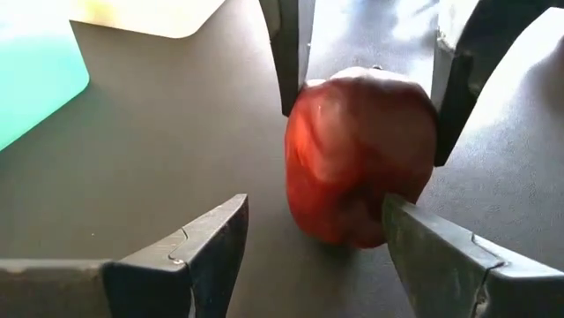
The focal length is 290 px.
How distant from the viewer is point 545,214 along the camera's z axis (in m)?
0.149

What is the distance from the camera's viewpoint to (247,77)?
0.703 ft

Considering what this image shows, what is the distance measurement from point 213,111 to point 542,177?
0.203 metres

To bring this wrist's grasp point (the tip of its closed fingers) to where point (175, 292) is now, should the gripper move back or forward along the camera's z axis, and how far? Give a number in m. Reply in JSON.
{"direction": "back", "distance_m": 0.053}

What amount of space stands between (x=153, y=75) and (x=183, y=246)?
183 millimetres

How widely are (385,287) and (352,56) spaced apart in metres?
0.183

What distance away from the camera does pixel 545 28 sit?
11.13 inches

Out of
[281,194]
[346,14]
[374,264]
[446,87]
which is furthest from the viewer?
[346,14]

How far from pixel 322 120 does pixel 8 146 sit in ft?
0.612

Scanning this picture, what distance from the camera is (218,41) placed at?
9.59 inches

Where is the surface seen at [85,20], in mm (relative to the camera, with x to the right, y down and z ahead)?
(-185, -131, 262)

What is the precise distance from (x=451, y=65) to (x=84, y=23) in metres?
0.305

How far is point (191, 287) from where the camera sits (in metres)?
0.063

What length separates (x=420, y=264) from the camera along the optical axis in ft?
0.258

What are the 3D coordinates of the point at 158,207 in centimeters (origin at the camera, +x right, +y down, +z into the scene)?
(-6.4, 2.2, 14.3)

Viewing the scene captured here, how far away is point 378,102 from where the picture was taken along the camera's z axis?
0.095m

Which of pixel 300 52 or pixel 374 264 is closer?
pixel 300 52

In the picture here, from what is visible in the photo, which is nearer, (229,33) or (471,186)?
(471,186)

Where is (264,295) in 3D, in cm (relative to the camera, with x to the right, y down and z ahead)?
(-0.8, 5.6, 11.9)

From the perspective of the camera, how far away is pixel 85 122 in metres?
0.179

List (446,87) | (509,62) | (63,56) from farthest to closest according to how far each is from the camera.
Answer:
(509,62)
(63,56)
(446,87)

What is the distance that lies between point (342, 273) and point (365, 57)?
0.180 meters

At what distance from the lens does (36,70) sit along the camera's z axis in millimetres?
168

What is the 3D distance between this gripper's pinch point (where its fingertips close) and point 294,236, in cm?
3.2

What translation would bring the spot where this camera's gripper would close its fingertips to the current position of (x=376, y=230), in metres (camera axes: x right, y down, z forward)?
(0.025, 0.007, 0.000)

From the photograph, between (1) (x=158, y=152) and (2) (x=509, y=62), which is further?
(2) (x=509, y=62)

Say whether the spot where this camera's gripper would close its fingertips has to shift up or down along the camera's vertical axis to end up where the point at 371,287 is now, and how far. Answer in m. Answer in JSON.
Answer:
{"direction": "down", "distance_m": 0.035}
